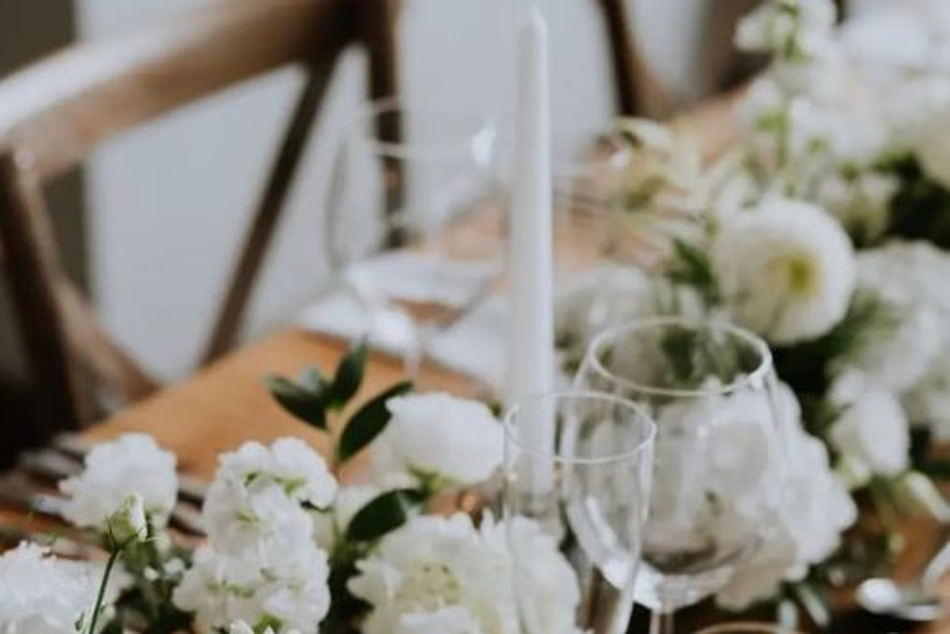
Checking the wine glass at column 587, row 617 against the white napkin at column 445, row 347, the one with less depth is the wine glass.
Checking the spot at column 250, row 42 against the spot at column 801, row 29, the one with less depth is the spot at column 801, row 29.
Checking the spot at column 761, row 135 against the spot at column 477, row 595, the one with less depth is the spot at column 477, row 595.
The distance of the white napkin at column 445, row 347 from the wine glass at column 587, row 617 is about 0.52m.
